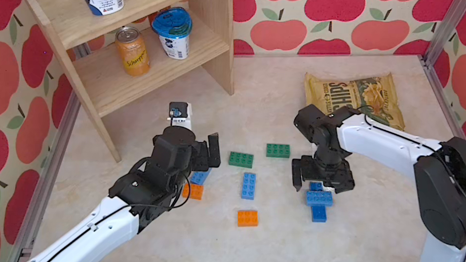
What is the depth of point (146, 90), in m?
0.879
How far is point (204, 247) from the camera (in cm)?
84.6
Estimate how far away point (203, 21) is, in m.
1.021
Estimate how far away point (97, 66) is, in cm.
92.4
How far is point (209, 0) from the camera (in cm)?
92.9
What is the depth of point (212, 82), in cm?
117.0
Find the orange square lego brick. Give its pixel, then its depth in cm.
(245, 218), 87.1 cm
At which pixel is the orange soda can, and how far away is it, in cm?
(132, 48), 81.8 cm
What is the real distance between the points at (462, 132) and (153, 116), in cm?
93.6
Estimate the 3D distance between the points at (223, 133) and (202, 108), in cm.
12.1
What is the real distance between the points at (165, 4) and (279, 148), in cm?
49.5
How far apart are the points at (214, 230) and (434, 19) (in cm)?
93.1
